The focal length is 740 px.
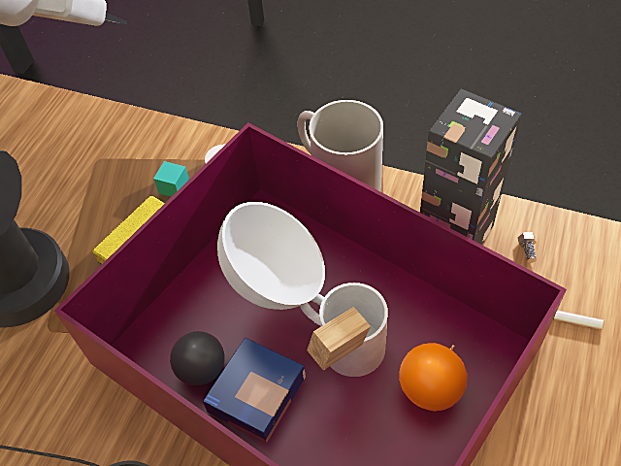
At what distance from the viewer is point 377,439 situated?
75.4 cm

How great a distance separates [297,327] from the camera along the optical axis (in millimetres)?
833

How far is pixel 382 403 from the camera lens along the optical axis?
0.78 meters

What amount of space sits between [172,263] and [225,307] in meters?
0.08

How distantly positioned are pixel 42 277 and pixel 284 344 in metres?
0.29

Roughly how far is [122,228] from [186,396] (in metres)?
0.23

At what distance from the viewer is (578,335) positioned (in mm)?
811

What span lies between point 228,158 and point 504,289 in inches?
13.47

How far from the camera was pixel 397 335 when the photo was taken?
2.691 feet

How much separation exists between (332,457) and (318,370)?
97 mm

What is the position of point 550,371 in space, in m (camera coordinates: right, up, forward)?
(0.261, -0.150, 0.789)

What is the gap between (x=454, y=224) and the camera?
2.701ft

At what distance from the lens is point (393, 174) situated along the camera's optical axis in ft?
3.14

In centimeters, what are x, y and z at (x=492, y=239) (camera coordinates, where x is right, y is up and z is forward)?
(22.2, -0.8, 89.1)

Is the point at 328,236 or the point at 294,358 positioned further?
the point at 328,236

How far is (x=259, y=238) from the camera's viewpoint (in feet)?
2.63

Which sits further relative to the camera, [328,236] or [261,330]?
[328,236]

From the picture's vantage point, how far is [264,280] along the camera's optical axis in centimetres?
78.4

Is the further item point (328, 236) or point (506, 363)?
point (328, 236)

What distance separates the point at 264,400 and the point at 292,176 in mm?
268

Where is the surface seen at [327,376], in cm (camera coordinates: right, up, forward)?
(1.8, -15.5, 79.7)
